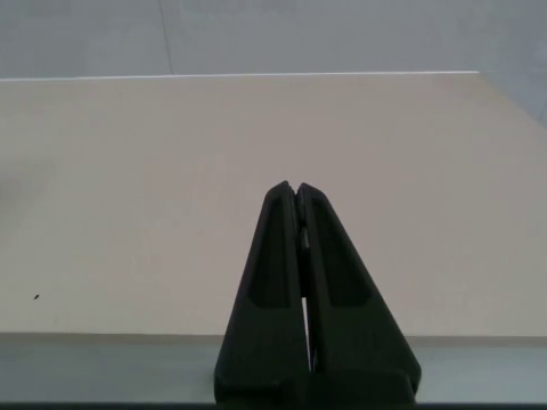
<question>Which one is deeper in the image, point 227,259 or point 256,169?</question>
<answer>point 256,169</answer>
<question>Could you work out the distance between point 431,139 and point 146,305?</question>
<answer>41.4 cm</answer>
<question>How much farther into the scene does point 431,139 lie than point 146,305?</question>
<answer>18.6 cm</answer>
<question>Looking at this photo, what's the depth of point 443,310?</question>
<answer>32.6 cm</answer>
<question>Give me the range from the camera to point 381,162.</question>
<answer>47.1 cm</answer>
